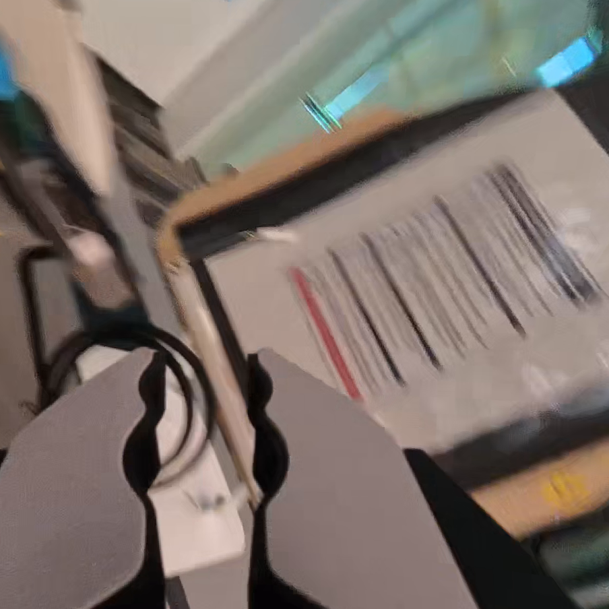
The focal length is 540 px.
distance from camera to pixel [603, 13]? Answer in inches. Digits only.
202.2

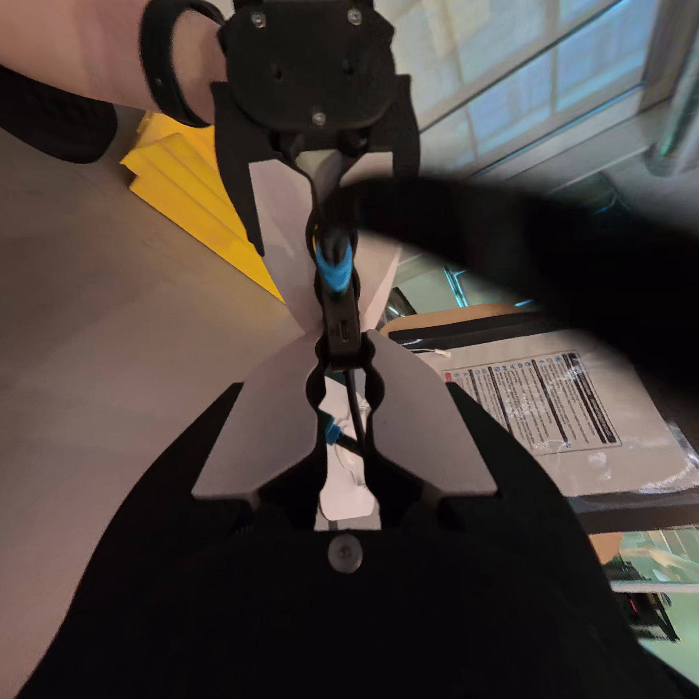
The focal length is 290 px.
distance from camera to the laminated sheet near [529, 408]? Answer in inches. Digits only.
14.9

